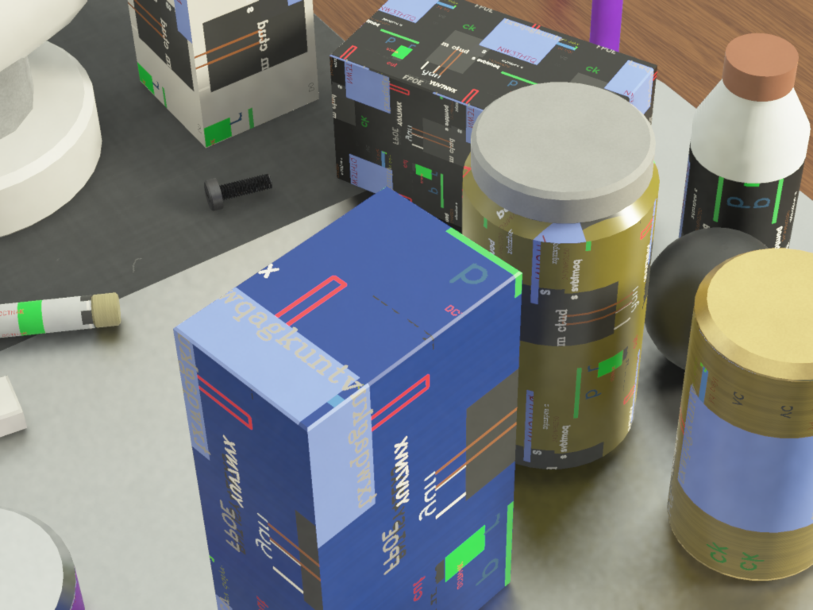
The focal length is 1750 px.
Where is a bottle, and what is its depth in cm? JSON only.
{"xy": [749, 145], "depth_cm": 73.2}
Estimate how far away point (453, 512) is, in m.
0.62
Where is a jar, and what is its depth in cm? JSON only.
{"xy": [573, 254], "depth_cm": 63.3}
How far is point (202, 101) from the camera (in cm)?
85.8
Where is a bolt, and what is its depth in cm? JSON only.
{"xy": [233, 189], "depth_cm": 84.1}
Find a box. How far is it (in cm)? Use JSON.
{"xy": [359, 419], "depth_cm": 53.8}
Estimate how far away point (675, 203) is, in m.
0.84
